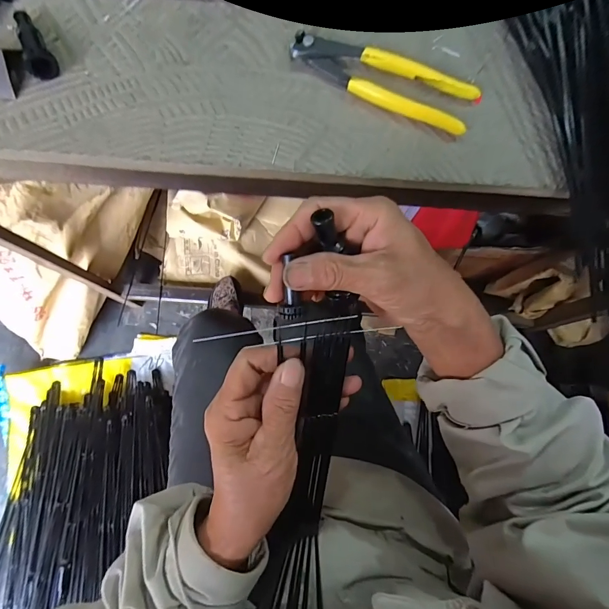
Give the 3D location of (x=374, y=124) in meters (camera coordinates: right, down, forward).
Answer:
(0.060, -0.155, 0.315)

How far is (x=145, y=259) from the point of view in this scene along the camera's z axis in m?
1.134

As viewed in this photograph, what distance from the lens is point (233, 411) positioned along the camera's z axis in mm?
209

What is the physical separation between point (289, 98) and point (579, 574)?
37.6cm

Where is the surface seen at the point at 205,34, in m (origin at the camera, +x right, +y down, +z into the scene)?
(-0.090, -0.246, 0.334)

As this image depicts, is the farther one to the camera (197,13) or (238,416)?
(197,13)

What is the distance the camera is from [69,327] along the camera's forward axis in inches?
38.10

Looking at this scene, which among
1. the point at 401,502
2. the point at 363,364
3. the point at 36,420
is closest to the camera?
the point at 401,502

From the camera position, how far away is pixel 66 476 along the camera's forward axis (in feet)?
2.965

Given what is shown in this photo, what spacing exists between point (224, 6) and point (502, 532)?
49.4 cm

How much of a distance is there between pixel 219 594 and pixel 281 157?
310 millimetres

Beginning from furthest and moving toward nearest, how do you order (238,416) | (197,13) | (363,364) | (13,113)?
(363,364), (197,13), (13,113), (238,416)

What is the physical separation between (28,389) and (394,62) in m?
1.160

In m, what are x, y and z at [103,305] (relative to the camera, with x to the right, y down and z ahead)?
(-0.570, 0.003, 1.039)

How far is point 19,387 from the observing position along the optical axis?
997 mm

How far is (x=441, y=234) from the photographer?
72.9 cm

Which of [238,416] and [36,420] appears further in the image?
[36,420]

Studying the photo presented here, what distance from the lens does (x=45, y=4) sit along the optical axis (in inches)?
13.33

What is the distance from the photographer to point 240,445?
0.684 ft

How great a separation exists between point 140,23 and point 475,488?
1.600ft

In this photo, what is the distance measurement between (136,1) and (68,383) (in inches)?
39.51

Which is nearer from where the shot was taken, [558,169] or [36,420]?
[558,169]

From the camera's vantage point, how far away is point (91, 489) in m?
0.853
